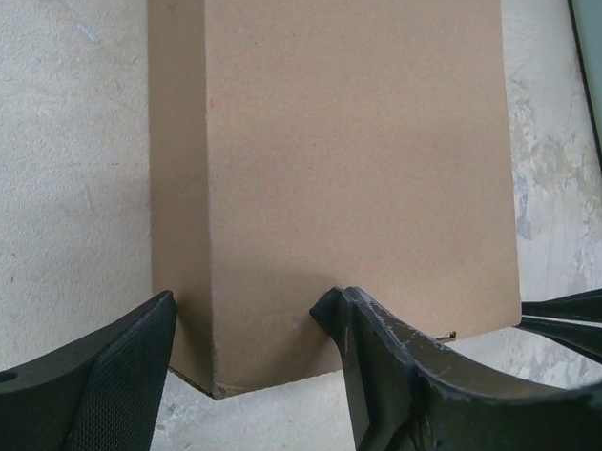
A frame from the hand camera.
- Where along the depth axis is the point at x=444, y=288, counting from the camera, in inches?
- Approximately 7.4 inches.
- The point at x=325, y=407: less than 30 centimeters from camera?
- Yes.
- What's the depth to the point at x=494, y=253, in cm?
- That's 21.4 centimeters.
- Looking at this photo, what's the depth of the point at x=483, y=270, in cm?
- It's roughly 20.7 centimeters from the lens.
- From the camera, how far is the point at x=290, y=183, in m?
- Roughly 0.146 meters from the viewpoint.
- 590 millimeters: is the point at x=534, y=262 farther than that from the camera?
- No.
